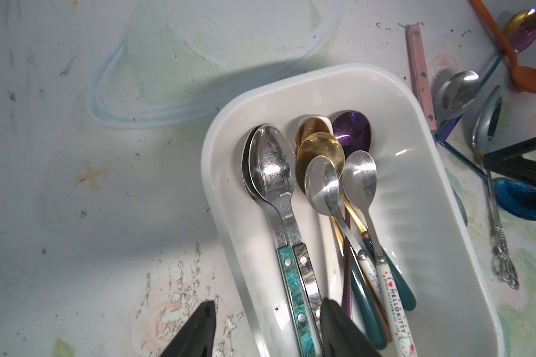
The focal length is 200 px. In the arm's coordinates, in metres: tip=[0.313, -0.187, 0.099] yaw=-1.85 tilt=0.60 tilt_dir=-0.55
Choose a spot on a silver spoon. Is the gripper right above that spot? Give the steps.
Silver spoon: at (501, 252)
Going straight down, the gripper lands at: (250, 259)
Offset right in the image ~ 0.285 m
Offset up in the image ~ -0.003 m
Image right, in the arm's axes = (cos(yaw), sin(yaw)) = (cos(-1.85), sin(-1.85)) = (-0.276, -0.961)
Image up, in the arm's axes = (-sin(yaw), cos(yaw)) = (0.961, -0.276)
Move = offset right * image right + offset up * image up = 0.285 * (-0.276, -0.961) + (-0.003) * (0.961, -0.276) = (-0.082, -0.273) m
New position = tip + move = (0.313, -0.187) + (-0.082, -0.273) = (0.231, -0.460) m
Distance to move = sqrt((-0.082)**2 + (-0.273)**2) = 0.285 m
Lined up (within 0.02 m)? 0.285 >= 0.02, so no
